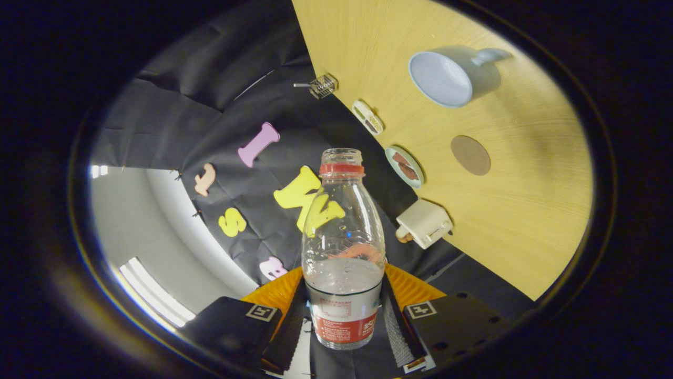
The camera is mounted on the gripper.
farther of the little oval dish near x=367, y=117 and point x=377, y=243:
little oval dish near x=367, y=117
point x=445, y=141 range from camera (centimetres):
31.2
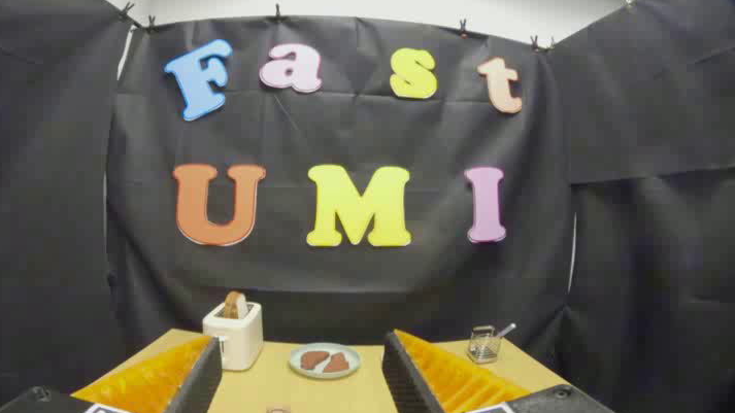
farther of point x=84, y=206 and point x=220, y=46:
point x=220, y=46
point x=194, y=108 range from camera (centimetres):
103.3
